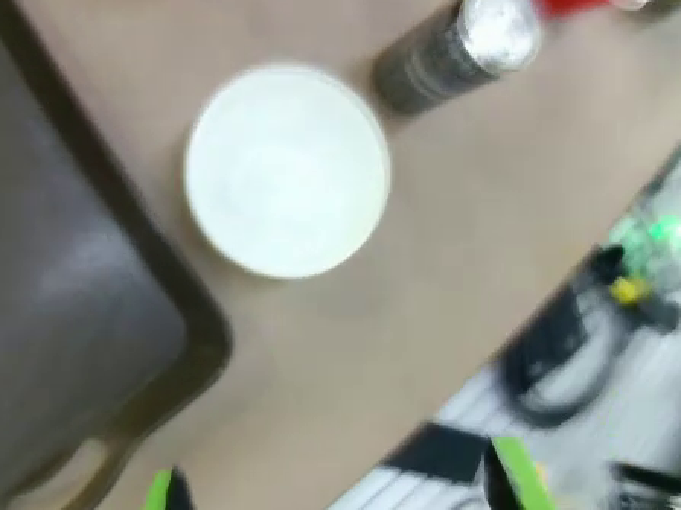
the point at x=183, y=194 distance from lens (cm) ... 31.1
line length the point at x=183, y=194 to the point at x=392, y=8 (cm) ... 21.1
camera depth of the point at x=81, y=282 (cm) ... 27.8
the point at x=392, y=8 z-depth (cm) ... 38.4
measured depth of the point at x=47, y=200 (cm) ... 26.8
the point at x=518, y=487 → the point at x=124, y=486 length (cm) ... 26.2
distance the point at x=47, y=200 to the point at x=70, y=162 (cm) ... 2.5
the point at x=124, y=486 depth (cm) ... 29.1
